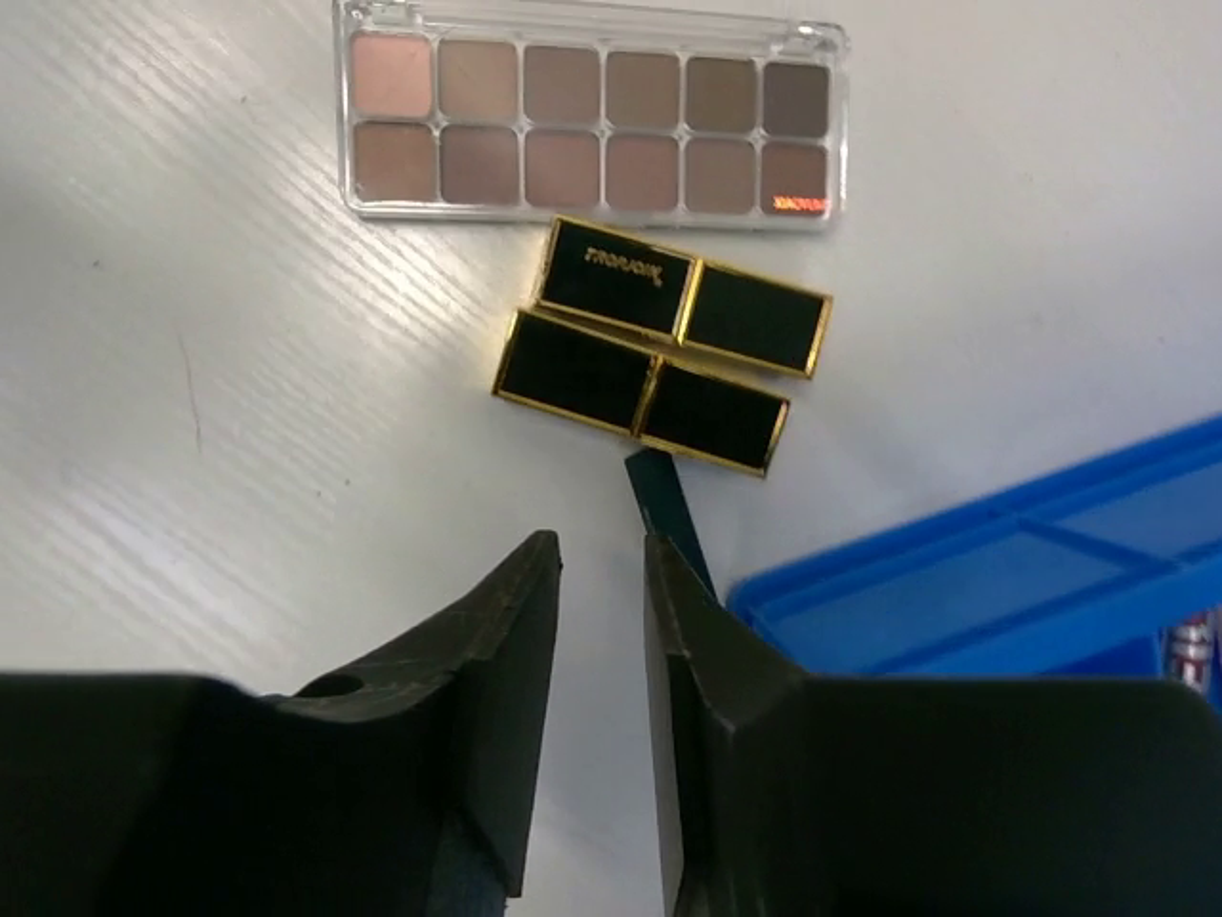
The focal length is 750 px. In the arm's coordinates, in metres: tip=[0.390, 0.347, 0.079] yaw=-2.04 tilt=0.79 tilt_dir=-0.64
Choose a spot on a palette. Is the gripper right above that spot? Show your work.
Palette: at (625, 115)
Where the gripper would land: (571, 500)
Error right in the picture: about 0.014 m
Error up in the picture: about 0.101 m
Picture right, in the arm's axes = (cos(yaw), sin(yaw)) = (cos(-2.04), sin(-2.04)) = (-0.452, -0.892)
Picture up, in the arm's axes = (-sin(yaw), cos(yaw)) = (0.892, -0.452)
Move = error right * picture right + error up * picture up = 0.014 * (-0.452, -0.892) + 0.101 * (0.892, -0.452) = (0.084, -0.058) m
New position = tip + move = (0.390, 0.347) + (0.084, -0.058) = (0.474, 0.289) m
Length of the move = sqrt(0.084^2 + (-0.058)^2) = 0.102 m
Lined up (within 0.02 m)? 0.102 >= 0.02, so no
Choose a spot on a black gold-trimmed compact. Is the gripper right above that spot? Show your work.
Black gold-trimmed compact: at (604, 276)
Where the gripper would land: (571, 500)
Error right in the picture: about 0.006 m
Error up in the picture: about 0.058 m
Picture right, in the arm's axes = (cos(yaw), sin(yaw)) = (cos(-2.04), sin(-2.04)) = (-0.452, -0.892)
Picture up, in the arm's axes = (-sin(yaw), cos(yaw)) = (0.892, -0.452)
Move = error right * picture right + error up * picture up = 0.006 * (-0.452, -0.892) + 0.058 * (0.892, -0.452) = (0.049, -0.032) m
New position = tip + move = (0.390, 0.347) + (0.049, -0.032) = (0.439, 0.315) m
Length of the move = sqrt(0.049^2 + (-0.032)^2) = 0.059 m
Lined up (within 0.02 m)? 0.059 >= 0.02, so no
